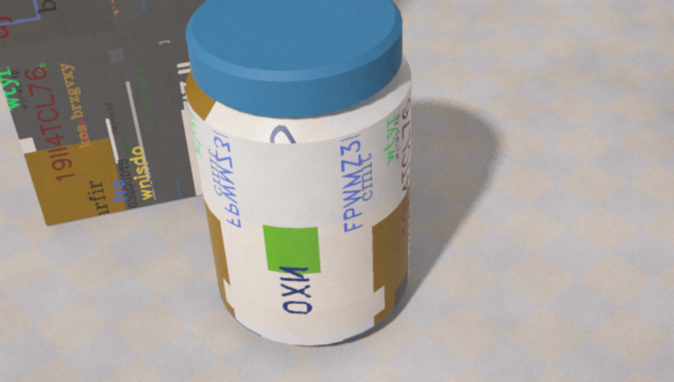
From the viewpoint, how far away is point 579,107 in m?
0.410

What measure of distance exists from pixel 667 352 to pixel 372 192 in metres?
0.115

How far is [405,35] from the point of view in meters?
0.466

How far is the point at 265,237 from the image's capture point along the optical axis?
0.896ft

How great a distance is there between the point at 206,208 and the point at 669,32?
27.9cm

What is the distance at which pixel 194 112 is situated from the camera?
0.263 m

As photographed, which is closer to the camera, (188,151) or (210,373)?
(210,373)

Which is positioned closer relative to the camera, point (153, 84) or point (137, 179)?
point (153, 84)

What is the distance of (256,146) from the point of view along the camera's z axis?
0.252 m

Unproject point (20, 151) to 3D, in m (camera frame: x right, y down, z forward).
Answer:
(-0.138, -0.017, 0.401)

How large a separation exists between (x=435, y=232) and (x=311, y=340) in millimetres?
76

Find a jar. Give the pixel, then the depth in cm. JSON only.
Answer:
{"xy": [304, 161], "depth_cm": 25.3}

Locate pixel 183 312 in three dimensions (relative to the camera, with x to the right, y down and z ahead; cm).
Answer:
(-5.4, 4.3, 32.2)

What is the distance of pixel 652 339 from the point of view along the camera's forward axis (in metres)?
0.304

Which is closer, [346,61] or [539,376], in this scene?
[346,61]

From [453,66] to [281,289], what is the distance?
19.5cm

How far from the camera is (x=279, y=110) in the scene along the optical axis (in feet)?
0.806

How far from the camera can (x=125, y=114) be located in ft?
1.114
